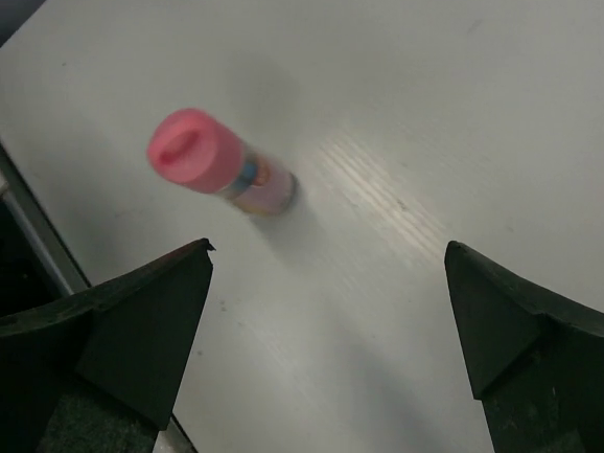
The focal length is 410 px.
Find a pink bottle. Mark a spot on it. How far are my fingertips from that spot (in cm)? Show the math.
Where the fingertips would meet: at (326, 252), depth ~ 14.9 cm
Pink bottle: at (200, 155), depth ~ 21.0 cm
Forward = object depth - fingertip depth = 21.0 - 14.9 = 6.1 cm
Right of the fingertips ~ -6.7 cm
Down from the fingertips ~ -4.1 cm
Total distance = sqrt(forward**2 + right**2 + down**2) = sqrt(6.1**2 + (-6.7)**2 + (-4.1)**2) = 9.9 cm
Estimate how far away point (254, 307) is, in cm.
31.6
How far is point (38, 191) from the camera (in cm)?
38.7
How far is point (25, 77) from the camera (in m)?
0.420
